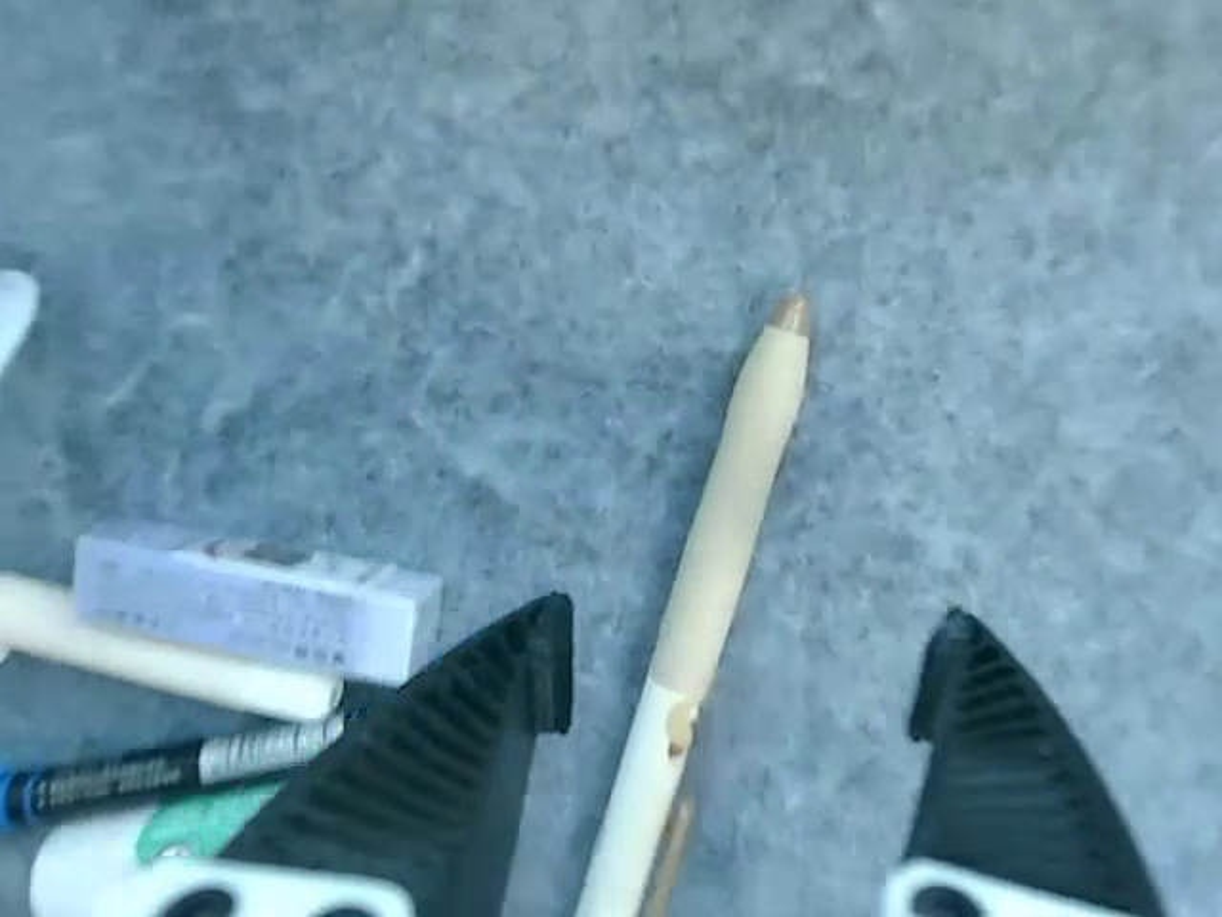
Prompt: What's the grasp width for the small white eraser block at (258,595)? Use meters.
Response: approx. 0.020 m

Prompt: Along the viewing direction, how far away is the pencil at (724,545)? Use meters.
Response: approx. 0.149 m

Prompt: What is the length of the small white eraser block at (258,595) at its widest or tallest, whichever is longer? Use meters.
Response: approx. 0.063 m

